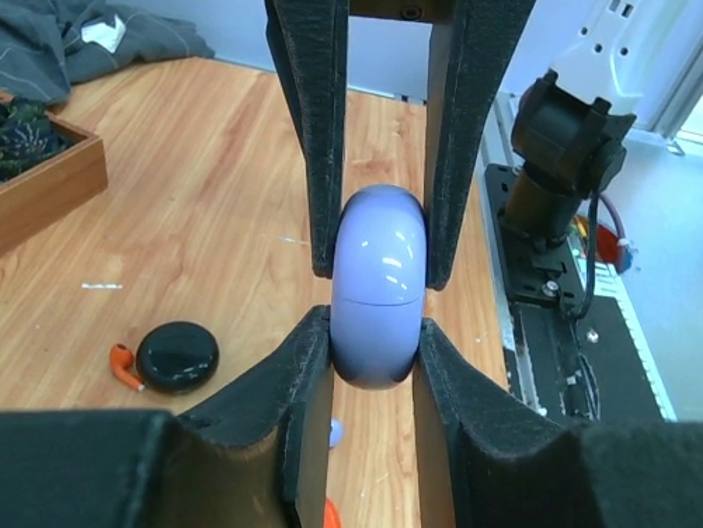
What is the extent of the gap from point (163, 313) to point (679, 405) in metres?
0.385

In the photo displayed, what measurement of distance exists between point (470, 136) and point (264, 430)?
72 mm

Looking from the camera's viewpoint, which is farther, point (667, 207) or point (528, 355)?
point (667, 207)

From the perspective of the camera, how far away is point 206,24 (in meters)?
0.721

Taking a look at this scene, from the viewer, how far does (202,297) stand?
1.308 ft

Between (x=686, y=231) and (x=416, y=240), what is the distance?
588mm

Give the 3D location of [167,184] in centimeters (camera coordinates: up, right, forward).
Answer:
(6.9, -15.9, 48.2)

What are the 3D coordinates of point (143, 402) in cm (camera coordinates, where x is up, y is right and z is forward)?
(-8.2, -12.4, 33.3)

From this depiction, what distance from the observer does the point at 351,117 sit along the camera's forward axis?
2.060 feet

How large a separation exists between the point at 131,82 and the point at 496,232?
41.6 centimetres

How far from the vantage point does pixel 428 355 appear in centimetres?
11.0

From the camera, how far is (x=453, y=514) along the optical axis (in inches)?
2.47

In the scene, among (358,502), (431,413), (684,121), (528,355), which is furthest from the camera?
(684,121)

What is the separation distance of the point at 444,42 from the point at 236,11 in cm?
67.5

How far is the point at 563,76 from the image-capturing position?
411 mm

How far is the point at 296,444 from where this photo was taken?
0.077 m

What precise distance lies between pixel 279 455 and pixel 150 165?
477 mm

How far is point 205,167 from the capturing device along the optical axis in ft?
1.669

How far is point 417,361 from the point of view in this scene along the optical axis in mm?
122

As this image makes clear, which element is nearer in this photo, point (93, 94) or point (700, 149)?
point (93, 94)

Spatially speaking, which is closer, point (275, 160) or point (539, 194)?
point (539, 194)

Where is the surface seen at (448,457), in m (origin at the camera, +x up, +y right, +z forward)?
(-0.024, 0.012, 0.069)

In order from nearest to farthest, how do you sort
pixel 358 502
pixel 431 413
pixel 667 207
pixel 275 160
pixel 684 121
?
pixel 431 413 < pixel 358 502 < pixel 275 160 < pixel 667 207 < pixel 684 121
